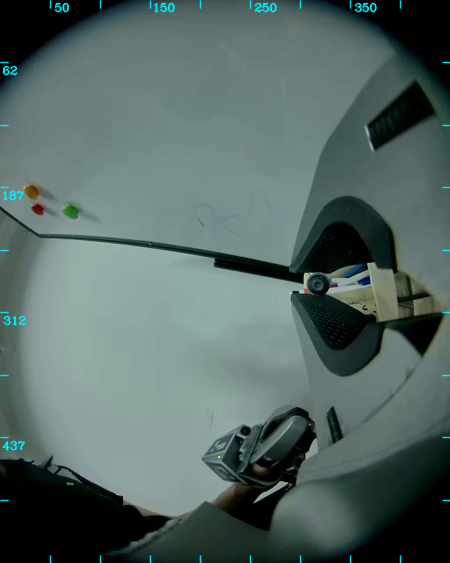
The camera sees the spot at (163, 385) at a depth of 49.4 cm.
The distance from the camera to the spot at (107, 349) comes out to 49.4 cm.
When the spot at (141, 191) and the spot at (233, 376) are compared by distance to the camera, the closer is the spot at (141, 191).
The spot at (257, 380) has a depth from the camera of 55.1 cm.
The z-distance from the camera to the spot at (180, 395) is 49.2 cm.
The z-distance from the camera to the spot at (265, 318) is 63.5 cm.
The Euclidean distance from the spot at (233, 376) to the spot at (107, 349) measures 63.9 cm.
